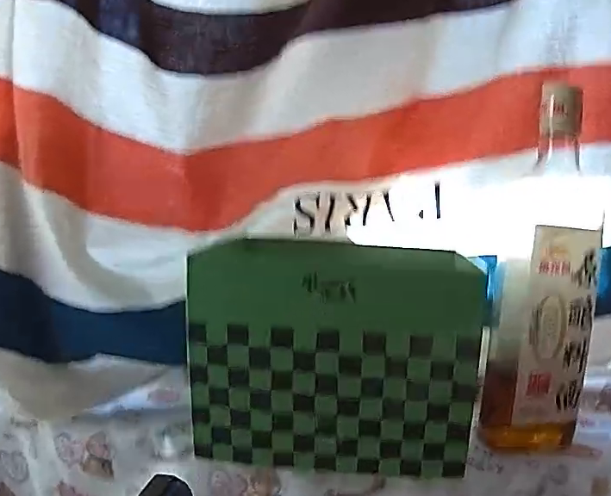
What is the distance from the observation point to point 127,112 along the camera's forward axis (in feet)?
1.283

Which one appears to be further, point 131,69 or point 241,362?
point 131,69

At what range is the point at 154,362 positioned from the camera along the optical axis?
15.82 inches

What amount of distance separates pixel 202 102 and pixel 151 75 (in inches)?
1.97

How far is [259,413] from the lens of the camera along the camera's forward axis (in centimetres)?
30.9

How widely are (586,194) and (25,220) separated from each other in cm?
39.8

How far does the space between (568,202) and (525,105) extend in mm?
86

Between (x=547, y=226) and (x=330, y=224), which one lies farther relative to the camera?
(x=330, y=224)

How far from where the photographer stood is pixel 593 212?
315mm

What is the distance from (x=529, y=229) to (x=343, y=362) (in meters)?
0.142

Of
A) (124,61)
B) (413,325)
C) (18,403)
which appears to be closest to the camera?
(413,325)

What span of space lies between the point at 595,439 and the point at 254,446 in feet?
0.833

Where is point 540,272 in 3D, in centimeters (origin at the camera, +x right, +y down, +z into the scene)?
(14.7, 1.3, 31.0)

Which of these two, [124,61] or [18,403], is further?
[124,61]

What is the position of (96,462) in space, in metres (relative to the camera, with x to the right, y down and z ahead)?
(-0.164, 0.152, 0.354)

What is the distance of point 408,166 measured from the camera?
0.409 m

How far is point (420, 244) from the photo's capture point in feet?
1.310

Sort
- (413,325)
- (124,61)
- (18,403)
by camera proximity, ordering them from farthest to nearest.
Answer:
1. (124,61)
2. (18,403)
3. (413,325)

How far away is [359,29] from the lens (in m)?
0.343

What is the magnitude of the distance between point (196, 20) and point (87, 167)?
0.508ft

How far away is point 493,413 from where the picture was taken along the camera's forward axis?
1.095ft

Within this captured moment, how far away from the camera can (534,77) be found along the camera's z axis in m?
0.350

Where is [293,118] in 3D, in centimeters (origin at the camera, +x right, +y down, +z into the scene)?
(-1.0, -8.9, 35.8)
